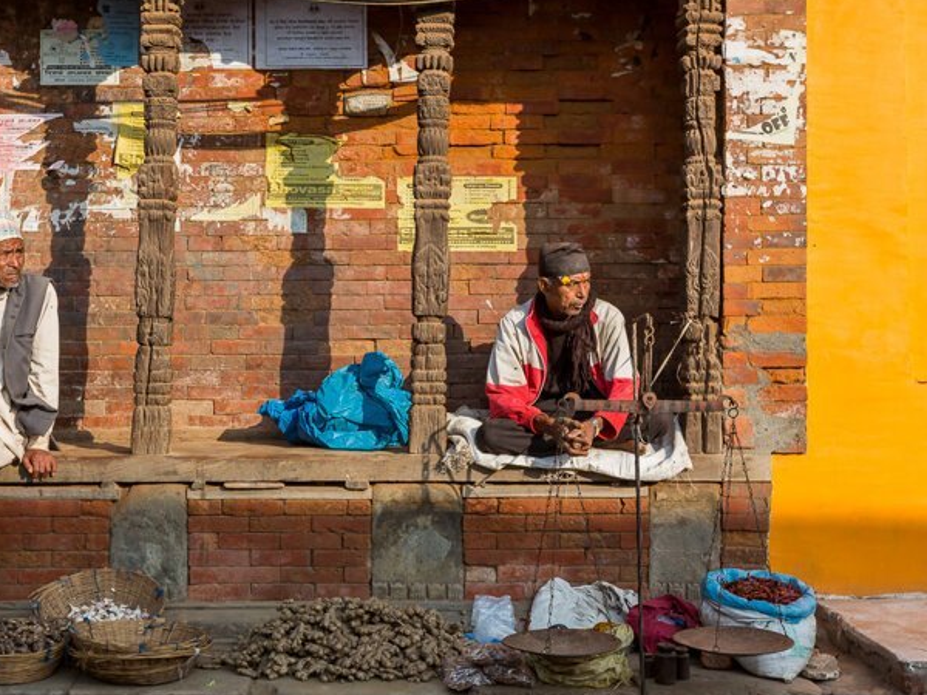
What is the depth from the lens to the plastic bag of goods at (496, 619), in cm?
592.2
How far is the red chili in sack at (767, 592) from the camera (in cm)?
560.5
